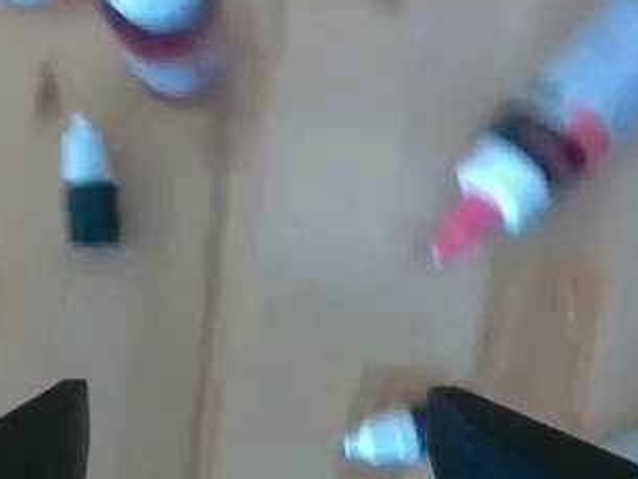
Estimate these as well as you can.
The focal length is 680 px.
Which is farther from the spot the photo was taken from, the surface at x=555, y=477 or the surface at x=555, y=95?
The surface at x=555, y=95
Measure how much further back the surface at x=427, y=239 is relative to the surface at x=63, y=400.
17 centimetres
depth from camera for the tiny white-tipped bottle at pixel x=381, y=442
25 centimetres
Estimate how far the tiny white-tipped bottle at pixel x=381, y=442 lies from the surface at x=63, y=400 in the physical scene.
17 centimetres
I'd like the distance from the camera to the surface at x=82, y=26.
25 centimetres
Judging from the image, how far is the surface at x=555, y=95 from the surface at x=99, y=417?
20 centimetres
